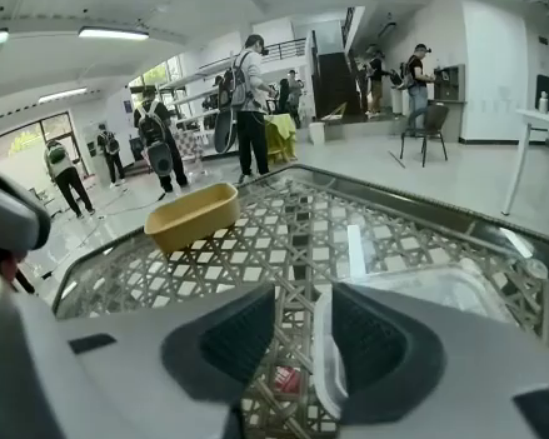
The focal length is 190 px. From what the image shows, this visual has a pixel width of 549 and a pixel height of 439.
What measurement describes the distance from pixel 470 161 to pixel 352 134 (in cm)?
220.6

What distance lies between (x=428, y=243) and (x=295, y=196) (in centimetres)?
25.6

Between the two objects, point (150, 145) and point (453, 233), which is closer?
point (453, 233)

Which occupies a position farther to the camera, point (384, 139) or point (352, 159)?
point (384, 139)

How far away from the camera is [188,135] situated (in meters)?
2.791

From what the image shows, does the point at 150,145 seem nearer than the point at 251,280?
No

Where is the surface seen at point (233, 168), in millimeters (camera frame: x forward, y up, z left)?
(3006, 823, 689)

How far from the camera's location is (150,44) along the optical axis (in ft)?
8.420

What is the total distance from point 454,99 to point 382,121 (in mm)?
1393

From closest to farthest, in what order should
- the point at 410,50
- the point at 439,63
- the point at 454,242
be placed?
the point at 454,242, the point at 439,63, the point at 410,50

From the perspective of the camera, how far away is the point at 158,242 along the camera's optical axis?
0.908ft

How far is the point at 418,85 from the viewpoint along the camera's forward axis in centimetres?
201.5

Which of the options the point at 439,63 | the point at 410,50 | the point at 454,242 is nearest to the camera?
the point at 454,242

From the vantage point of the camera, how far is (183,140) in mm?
2798

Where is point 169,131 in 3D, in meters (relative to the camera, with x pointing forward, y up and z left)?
(2.269, 1.130, 1.465)

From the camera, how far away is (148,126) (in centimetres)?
207.7

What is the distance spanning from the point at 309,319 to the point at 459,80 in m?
3.695

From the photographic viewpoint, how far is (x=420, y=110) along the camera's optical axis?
5.425ft

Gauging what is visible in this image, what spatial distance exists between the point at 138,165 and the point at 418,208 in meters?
6.563

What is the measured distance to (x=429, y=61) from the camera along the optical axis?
6.863 ft

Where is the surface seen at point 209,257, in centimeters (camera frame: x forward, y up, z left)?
(28.7, -5.8, 9.9)

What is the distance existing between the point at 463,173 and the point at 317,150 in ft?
7.096

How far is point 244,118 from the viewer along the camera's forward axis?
1.772 metres
